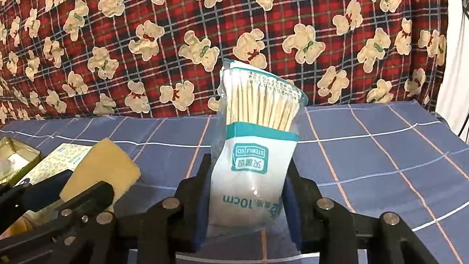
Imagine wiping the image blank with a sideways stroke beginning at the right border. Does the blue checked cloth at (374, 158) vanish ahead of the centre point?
yes
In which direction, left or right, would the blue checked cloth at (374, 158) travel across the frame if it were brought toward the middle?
left
